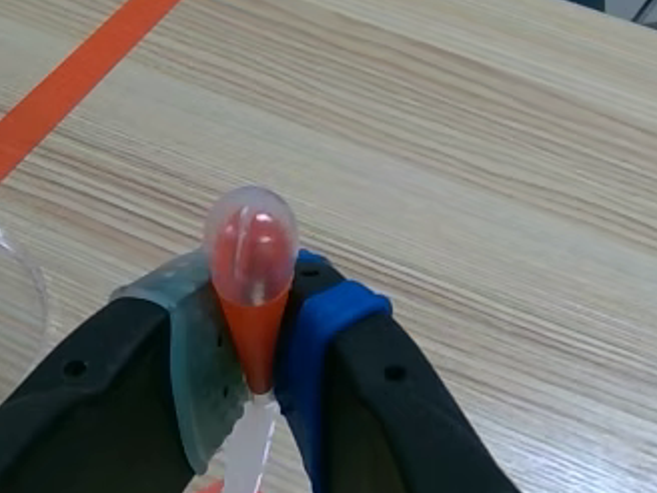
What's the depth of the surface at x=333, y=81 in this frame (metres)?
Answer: 0.339 m
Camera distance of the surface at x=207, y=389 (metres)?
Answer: 0.109 m
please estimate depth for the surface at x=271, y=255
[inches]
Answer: 4.0 in
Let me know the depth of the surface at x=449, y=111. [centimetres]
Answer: 33.6 cm
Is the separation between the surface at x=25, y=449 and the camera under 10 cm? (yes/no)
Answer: yes
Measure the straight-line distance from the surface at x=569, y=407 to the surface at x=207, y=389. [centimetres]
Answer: 17.5 cm
